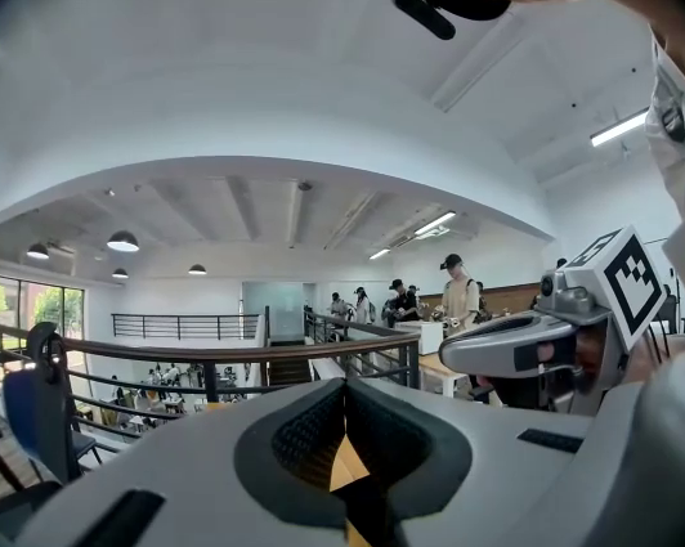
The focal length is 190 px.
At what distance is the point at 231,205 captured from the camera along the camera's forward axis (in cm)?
405.5

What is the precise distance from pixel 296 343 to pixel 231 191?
5075 millimetres

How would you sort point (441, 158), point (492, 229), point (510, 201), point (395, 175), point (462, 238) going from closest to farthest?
point (395, 175) → point (441, 158) → point (510, 201) → point (492, 229) → point (462, 238)

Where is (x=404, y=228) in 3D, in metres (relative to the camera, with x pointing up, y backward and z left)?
(1.222, -5.055, -1.675)

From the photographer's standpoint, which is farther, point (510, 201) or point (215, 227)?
point (215, 227)

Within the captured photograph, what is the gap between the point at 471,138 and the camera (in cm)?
190.9

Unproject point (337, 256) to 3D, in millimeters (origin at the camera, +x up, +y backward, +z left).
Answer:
(589, -6761, 157)

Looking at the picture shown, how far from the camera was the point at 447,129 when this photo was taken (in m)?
1.773

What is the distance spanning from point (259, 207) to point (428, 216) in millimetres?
4156

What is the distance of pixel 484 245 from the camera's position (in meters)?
4.065

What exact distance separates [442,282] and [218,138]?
18.951 ft

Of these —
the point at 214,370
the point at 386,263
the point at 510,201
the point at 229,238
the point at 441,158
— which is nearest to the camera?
the point at 214,370

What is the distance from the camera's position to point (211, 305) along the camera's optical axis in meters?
5.436

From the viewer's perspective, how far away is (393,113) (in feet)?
5.092

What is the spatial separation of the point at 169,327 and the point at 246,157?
6481mm

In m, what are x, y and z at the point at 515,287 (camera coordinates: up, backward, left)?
(-0.255, -3.336, -3.675)

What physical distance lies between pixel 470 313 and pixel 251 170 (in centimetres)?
245.9

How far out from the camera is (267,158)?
1088 millimetres

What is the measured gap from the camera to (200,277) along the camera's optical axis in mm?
5419

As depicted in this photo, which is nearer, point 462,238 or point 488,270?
point 488,270

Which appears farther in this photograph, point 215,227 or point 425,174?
point 215,227

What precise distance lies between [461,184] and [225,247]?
638.0 cm

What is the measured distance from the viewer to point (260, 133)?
3.613 feet
